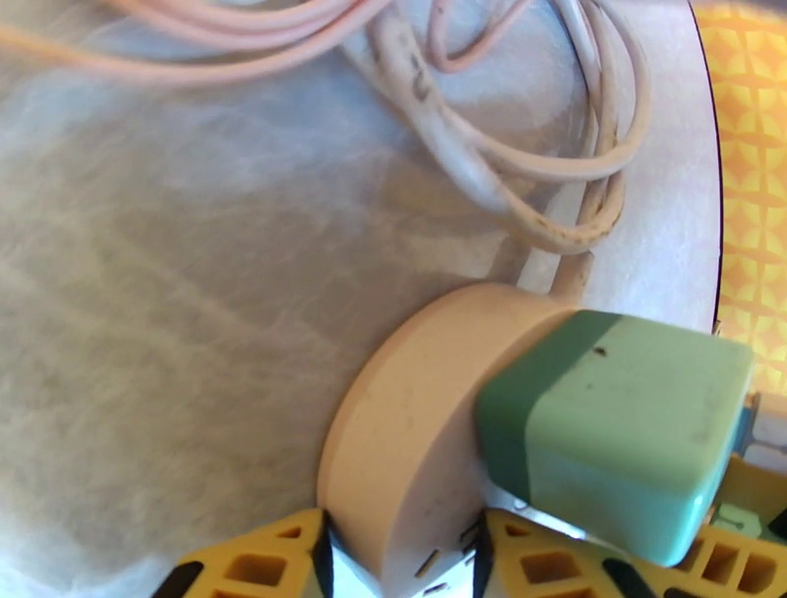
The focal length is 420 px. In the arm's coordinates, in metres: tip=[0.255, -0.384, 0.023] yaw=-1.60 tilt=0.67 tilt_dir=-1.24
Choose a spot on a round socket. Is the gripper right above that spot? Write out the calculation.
Round socket: pixel (404, 412)
Going straight down, the gripper lands at: (406, 518)
Gap right in the image ≈ -0.002 m
Gap up in the image ≈ 0.031 m
Image right, in the arm's axes = (cos(yaw), sin(yaw)) = (cos(-1.60), sin(-1.60)) = (-0.029, -1.000)
Image up, in the arm's axes = (-sin(yaw), cos(yaw)) = (1.000, -0.029)
Move = gap right × image right + gap up × image up = -0.002 × (-0.029, -1.000) + 0.031 × (1.000, -0.029) = (0.031, 0.001) m
Target = tip + move = (0.255, -0.384) + (0.031, 0.001) = (0.286, -0.383) m
Distance to move = √(0.031² + 0.001²) = 0.031 m
Lined up (within 0.02 m)? 0.031 ≥ 0.02, so no
